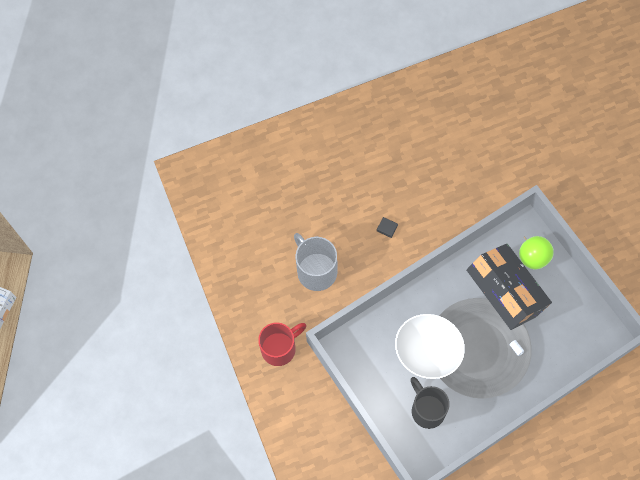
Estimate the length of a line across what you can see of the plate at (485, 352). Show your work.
True size: about 21.3 cm
Edge pixels: (484, 298), (486, 397)
Size in the image = sqrt((486 - 484)^2 + (397 - 298)^2) = 99 px
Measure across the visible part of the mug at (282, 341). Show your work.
True size: about 8.6 cm
Edge pixels: (282, 324), (282, 365)
Size in the image = 365 - 324 = 41 px
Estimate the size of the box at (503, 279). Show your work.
True size: about 16.8 cm
Edge pixels: (484, 253), (533, 318)
Size in the image = sqrt((533 - 484)^2 + (318 - 253)^2) = 81 px
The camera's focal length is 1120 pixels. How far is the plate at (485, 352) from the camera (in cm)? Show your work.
Distance from the camera = focal length * true size / size in the image = 1120 * 21.3 / 99 = 241.0 cm
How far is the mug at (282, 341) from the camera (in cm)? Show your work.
Distance from the camera = focal length * true size / size in the image = 1120 * 8.6 / 41 = 234.9 cm
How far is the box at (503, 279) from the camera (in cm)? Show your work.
Distance from the camera = focal length * true size / size in the image = 1120 * 16.8 / 81 = 232.3 cm
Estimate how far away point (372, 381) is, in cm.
238.3
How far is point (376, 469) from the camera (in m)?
2.324
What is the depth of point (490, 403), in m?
2.363
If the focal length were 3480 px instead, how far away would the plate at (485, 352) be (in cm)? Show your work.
Distance from the camera = focal length * true size / size in the image = 3480 * 21.3 / 99 = 748.7 cm
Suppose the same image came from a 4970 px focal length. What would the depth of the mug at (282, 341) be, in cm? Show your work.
Distance from the camera = focal length * true size / size in the image = 4970 * 8.6 / 41 = 1042.5 cm
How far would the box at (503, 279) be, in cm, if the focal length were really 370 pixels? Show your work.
Distance from the camera = focal length * true size / size in the image = 370 * 16.8 / 81 = 76.7 cm
